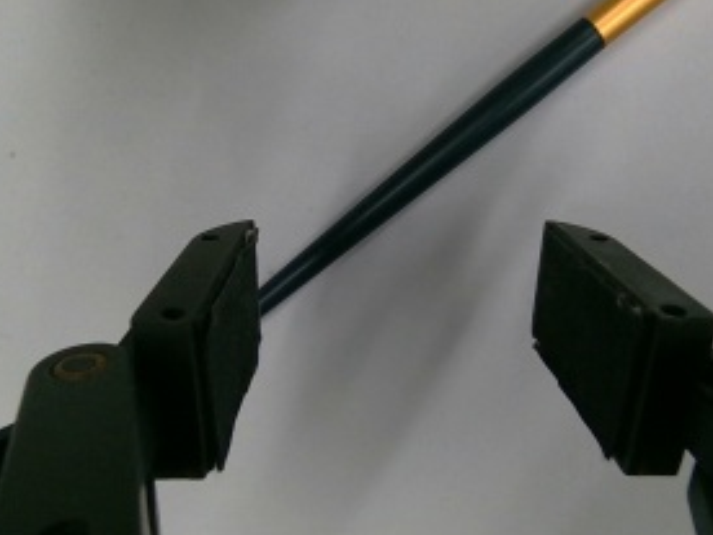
- Roughly how much farther back than the point at (112, 409) is the point at (282, 482)?
(A) 173 mm
(B) 348 mm
(C) 43 mm
(D) 86 mm
- (D) 86 mm
- Along the viewing direction, how far away is the point at (326, 466)?
(A) 37 mm
(B) 73 mm
(C) 146 mm
(D) 289 mm
- (C) 146 mm
- How far away from the viewer does the point at (569, 409) sit?
(A) 35 mm
(B) 135 mm
(C) 69 mm
- (B) 135 mm
- Camera-to-point at (14, 363) range?
(A) 72 mm
(B) 36 mm
(C) 288 mm
(D) 144 mm
- (D) 144 mm
- In this picture, how far from the camera is the point at (300, 451)?
(A) 308 mm
(B) 145 mm
(C) 655 mm
- (B) 145 mm
- From the camera, how far is the point at (502, 326)?
(A) 86 mm
(B) 196 mm
(C) 130 mm
- (C) 130 mm
